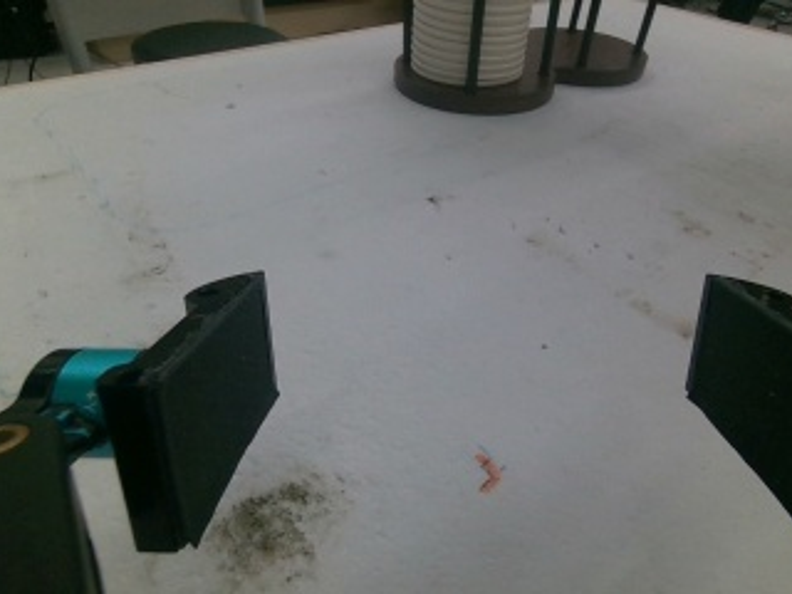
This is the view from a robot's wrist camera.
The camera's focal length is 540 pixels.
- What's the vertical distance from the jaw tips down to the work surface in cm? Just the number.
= 4.6
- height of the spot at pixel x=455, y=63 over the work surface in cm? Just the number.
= 2.6
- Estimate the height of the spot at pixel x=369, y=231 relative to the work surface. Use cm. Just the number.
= 0.0
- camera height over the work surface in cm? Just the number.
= 12.4
